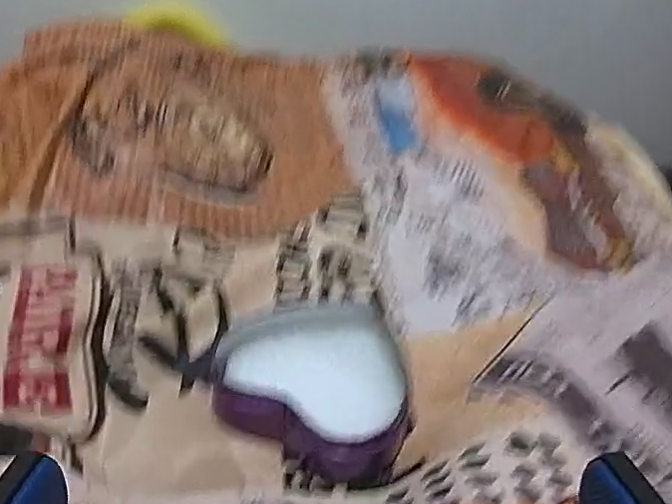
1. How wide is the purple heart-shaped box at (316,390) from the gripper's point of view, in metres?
0.094
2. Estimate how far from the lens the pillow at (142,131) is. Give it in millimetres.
555
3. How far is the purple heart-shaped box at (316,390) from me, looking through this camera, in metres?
0.294
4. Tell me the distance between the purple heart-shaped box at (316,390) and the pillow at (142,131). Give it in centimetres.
36.8
